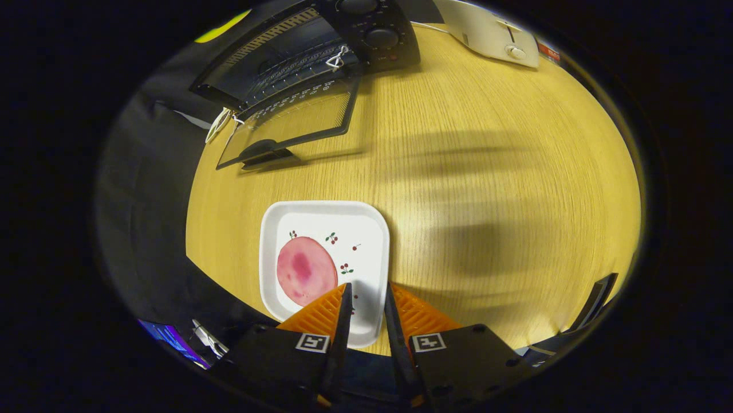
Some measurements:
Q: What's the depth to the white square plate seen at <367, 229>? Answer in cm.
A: 15.6 centimetres.
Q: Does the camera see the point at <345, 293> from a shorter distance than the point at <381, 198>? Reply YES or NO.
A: YES.
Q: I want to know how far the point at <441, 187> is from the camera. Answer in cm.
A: 14.0 centimetres.
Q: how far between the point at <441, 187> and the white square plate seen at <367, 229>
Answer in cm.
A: 7.4 centimetres.
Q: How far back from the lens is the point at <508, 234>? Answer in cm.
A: 11.4 centimetres.
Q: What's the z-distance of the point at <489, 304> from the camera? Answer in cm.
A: 11.0 centimetres.
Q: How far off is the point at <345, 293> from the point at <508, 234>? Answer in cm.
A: 13.8 centimetres.
